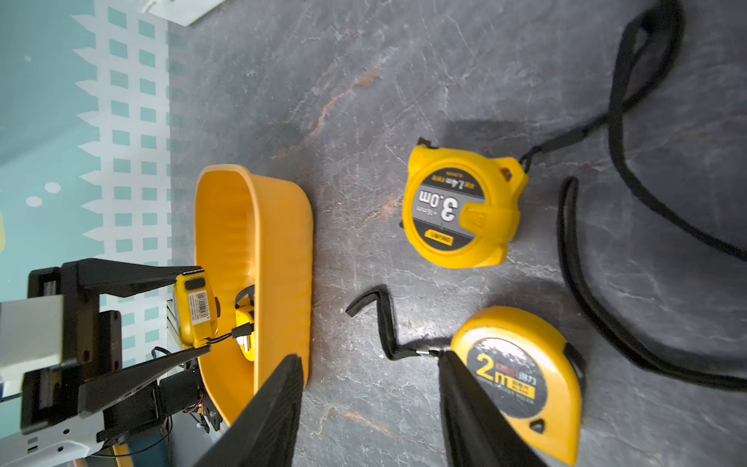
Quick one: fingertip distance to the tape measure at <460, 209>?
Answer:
approx. 0.082 metres
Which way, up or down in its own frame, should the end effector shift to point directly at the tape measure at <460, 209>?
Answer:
up
